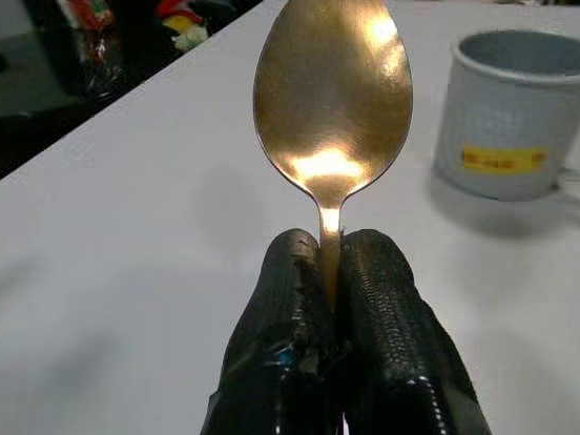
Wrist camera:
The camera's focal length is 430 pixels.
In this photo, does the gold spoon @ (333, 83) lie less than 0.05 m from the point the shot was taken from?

no

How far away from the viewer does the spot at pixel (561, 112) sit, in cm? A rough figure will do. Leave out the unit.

21

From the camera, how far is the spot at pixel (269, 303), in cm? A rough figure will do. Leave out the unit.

7

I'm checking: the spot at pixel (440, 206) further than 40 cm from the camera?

no

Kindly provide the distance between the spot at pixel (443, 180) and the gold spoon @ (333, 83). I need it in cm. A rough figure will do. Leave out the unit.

17

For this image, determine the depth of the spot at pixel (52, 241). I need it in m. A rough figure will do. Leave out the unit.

0.25

